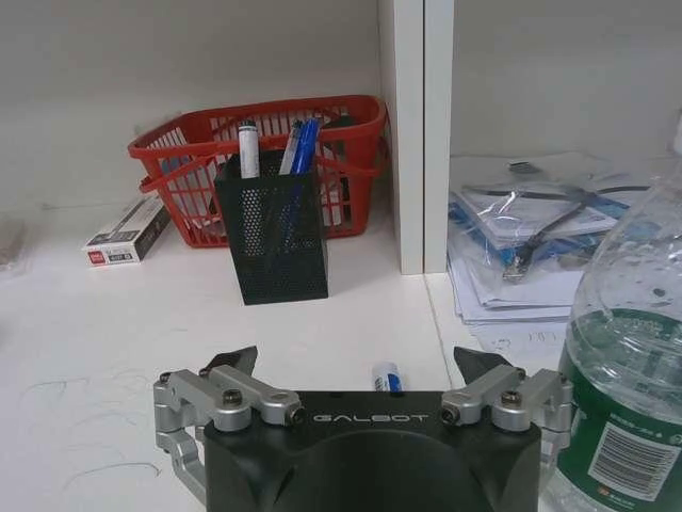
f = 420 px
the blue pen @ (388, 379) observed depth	9.6 inches
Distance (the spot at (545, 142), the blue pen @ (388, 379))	17.4 inches
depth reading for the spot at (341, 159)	15.0 inches
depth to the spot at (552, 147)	21.4 inches
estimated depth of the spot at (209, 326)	13.1 inches
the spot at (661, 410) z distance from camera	5.2 inches
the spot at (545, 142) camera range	21.2 inches
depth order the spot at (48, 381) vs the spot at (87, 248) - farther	The spot at (87, 248)
